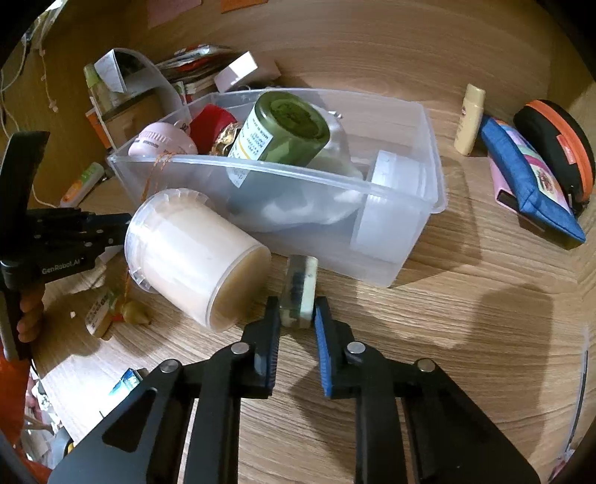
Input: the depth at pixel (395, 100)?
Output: 0.166 meters
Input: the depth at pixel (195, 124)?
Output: 0.202 meters
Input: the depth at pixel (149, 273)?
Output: 0.100 meters
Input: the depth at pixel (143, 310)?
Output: 0.130 meters
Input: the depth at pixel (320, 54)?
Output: 0.243 meters
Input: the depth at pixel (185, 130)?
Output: 0.174 meters
